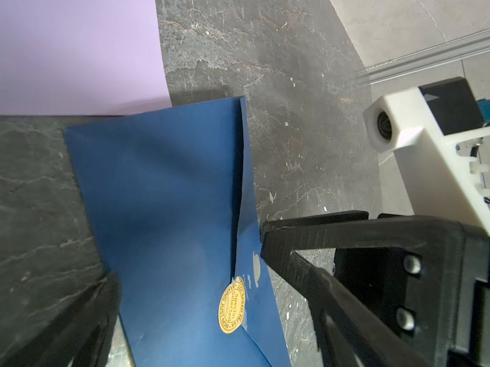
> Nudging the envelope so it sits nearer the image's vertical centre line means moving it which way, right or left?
right
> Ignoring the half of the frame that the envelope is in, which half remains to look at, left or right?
right
